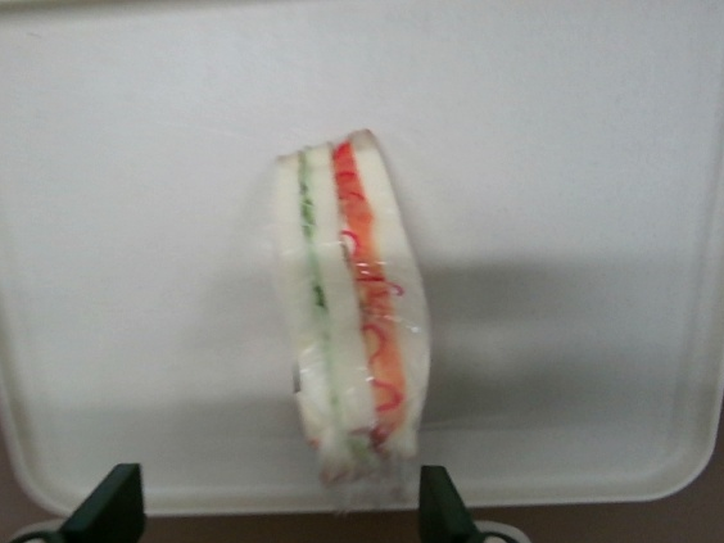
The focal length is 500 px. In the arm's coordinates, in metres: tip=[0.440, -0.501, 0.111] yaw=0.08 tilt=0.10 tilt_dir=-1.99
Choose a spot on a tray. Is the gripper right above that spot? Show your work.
Tray: pixel (105, 135)
Going straight down, the gripper lands at: (306, 364)
Gap right in the picture ≈ -0.093 m
Gap up in the picture ≈ 0.116 m
Picture right, in the arm's axes = (cos(yaw), sin(yaw)) = (cos(0.08), sin(0.08)) = (0.997, 0.080)
Picture up, in the arm's axes = (-sin(yaw), cos(yaw)) = (-0.080, 0.997)
Move = gap right * picture right + gap up * picture up = -0.093 * (0.997, 0.080) + 0.116 * (-0.080, 0.997) = (-0.102, 0.108) m
Target = tip + move = (0.440, -0.501) + (-0.102, 0.108) = (0.338, -0.393) m
Distance to move = sqrt((-0.102)^2 + 0.108^2) = 0.149 m
Lined up (within 0.02 m)? 0.149 >= 0.02, so no
